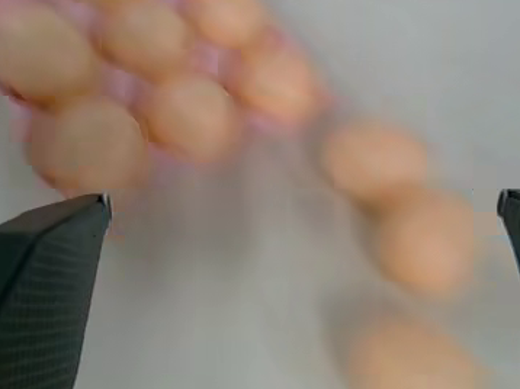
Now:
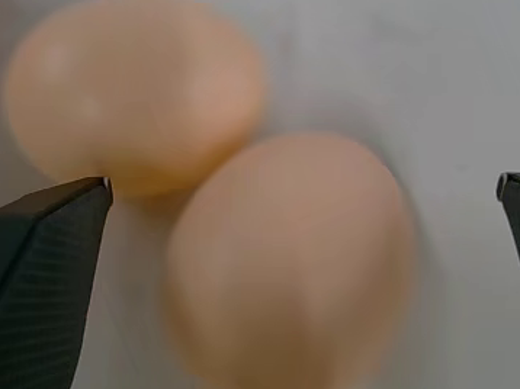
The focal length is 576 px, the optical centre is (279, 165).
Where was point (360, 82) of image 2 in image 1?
[471, 148]
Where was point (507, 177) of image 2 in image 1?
on the gripper
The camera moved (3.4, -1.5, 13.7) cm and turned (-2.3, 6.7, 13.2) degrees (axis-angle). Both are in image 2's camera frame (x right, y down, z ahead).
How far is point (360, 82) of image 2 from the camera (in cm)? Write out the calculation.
Match in image 1: (471, 148)
Lens distortion: small
Without the rotation = (471, 148) rotated by (2.3, -6.7, -13.2) degrees = (389, 91)
Parallax in x = 389 - 360 = 29 px
Pixels from centre = 389 - 279 = 110 px
Depth = (focal length * move right - pixels from centre * move ahead) / parallax = (576 * 3.4 - 110 * 13.7) / 29 = (1958.4 - 1507) / 29 = 451.4 / 29 = 15.6 cm
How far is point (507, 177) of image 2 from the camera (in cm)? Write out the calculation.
Match in image 1: it moves with the camera, so can't triangulate
Depth ~ 10.1 cm
